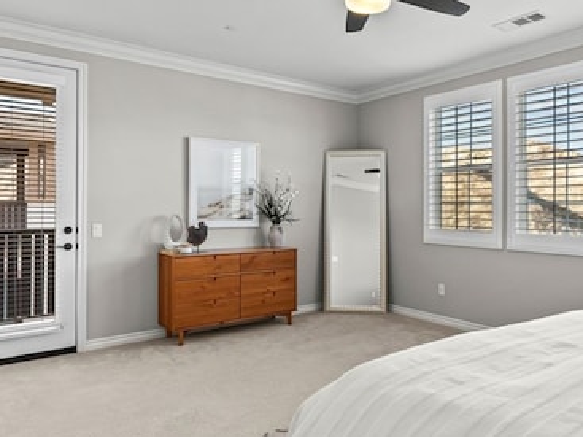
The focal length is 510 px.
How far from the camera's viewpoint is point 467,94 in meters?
4.79

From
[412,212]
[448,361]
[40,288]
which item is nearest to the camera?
[448,361]

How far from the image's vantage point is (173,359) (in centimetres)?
430

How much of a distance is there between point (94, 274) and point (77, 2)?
2.21 meters

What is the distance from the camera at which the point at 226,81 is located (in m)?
5.31

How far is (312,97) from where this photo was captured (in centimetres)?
590

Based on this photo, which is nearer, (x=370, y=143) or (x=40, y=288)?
(x=40, y=288)

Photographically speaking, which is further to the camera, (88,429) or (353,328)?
(353,328)

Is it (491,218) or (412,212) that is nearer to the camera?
(491,218)

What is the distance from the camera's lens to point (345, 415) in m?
1.63

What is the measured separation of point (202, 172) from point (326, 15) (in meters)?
2.12

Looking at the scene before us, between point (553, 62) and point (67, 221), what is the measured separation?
169 inches

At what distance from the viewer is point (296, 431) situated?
5.91 feet

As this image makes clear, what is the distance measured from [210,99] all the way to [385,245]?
2447 mm

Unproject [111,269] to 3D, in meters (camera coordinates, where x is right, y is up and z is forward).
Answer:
(-1.54, -0.44, 4.81)

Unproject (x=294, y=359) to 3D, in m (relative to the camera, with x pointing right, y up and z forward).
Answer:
(0.05, -1.12, 4.14)

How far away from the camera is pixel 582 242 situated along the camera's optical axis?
3.82m

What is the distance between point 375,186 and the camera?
19.2ft

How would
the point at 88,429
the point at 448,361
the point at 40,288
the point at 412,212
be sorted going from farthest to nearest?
the point at 412,212, the point at 40,288, the point at 88,429, the point at 448,361

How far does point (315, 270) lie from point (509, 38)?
10.7 ft

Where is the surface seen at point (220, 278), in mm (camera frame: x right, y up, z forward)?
(-628, -549, 4877)

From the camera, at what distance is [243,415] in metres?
3.12

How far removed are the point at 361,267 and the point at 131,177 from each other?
261 centimetres
